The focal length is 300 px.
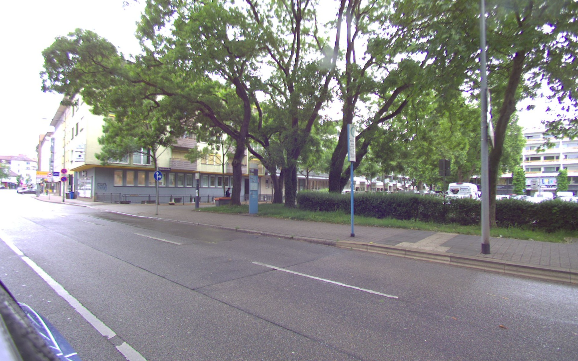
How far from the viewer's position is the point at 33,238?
8910 millimetres

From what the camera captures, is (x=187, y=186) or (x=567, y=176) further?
(x=567, y=176)

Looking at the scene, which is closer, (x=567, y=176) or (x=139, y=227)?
(x=139, y=227)

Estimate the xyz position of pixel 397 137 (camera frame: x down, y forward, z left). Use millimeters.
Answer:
(-2796, 20522, -7709)

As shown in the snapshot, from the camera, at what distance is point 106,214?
63.0ft

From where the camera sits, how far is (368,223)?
1191cm

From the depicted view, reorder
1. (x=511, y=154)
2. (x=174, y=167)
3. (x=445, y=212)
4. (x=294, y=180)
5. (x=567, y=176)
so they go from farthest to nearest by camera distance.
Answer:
(x=567, y=176), (x=511, y=154), (x=174, y=167), (x=294, y=180), (x=445, y=212)

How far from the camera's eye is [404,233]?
9.73 metres

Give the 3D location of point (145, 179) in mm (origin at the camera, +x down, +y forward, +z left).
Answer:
(16, 36314, 16854)

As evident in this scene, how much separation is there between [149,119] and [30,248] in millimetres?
18062

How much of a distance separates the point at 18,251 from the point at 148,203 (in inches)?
939

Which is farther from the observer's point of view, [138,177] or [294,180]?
[138,177]

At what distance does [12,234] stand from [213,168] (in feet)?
109

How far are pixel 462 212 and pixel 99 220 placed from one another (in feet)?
54.5

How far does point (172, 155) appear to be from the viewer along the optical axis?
126ft

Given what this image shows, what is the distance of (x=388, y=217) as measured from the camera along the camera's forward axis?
46.3ft

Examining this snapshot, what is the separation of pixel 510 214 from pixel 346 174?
37.5 ft

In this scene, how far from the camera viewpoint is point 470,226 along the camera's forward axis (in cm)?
1119

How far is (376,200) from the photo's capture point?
1447 cm

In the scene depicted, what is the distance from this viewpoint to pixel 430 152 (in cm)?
2495

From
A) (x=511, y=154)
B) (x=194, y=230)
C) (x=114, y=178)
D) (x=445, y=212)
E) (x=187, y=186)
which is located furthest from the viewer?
(x=511, y=154)

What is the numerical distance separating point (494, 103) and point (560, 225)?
14.6 meters

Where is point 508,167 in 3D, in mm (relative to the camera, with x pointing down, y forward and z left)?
(-2014, 50794, -37866)
